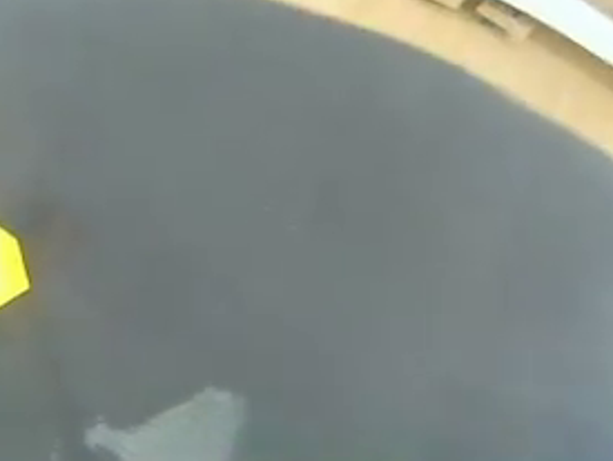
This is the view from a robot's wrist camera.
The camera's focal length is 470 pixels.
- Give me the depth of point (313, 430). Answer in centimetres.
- 18.7 cm.
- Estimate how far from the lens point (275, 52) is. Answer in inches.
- 10.3 in.
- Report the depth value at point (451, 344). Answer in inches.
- 8.0 in.
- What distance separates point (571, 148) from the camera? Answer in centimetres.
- 24.7 cm.
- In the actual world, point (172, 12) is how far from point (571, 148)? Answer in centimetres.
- 25.9 cm.
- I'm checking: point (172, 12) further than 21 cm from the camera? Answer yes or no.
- Yes.
